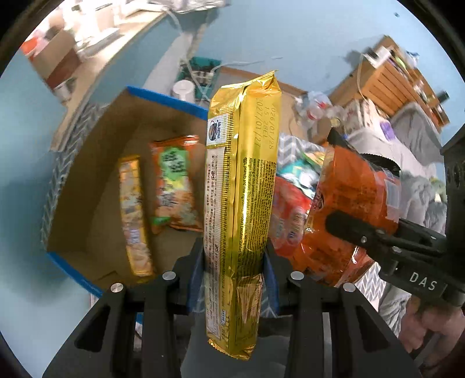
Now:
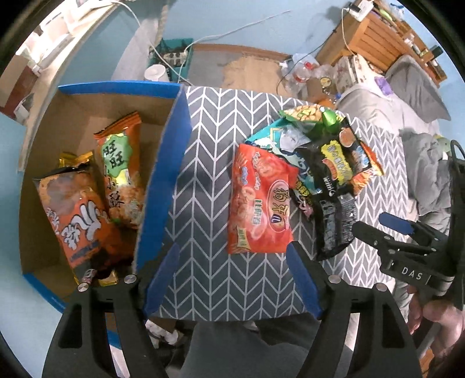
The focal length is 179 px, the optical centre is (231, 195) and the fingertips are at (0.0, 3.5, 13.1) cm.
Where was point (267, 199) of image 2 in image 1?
[287, 219]
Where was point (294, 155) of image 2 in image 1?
[309, 190]
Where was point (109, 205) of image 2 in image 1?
[159, 204]
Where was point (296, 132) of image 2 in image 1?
[313, 172]
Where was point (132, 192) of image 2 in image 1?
[187, 196]
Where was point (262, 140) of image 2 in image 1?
[288, 175]
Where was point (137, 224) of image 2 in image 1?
[183, 225]
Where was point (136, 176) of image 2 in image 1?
[191, 184]
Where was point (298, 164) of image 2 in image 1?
[310, 196]
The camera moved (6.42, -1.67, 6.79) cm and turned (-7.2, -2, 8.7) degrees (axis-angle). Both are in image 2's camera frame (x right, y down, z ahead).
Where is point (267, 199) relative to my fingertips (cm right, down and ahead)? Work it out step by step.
In image 1: (287, 219)
Lens distortion: too large to triangulate
Estimated depth ≈ 23.2 cm
Right of the camera = (x - centre x) * depth / focal length = (267 - 231) * 23.2 / 179 = 4.7 cm
Down from the camera = (y - centre y) * depth / focal length = (199 - 195) * 23.2 / 179 = 0.5 cm
From the fingertips = (right, down, depth) - fingertips = (4.7, 0.5, 23.2) - (0.0, 3.5, 13.1) = (4.7, -3.0, 10.1) cm
Between the fingers? no
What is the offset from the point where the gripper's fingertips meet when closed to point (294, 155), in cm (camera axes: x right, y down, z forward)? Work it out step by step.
In image 1: (309, 190)
Lens distortion: too large to triangulate
Estimated depth ≈ 24.7 cm
Right of the camera ≈ 9.4 cm
Down from the camera ≈ -5.8 cm
From the fingertips = (right, down, depth) - fingertips = (9.4, -5.8, 24.7) - (0.0, 3.5, 13.1) = (9.4, -9.3, 11.6) cm
Between the fingers? no
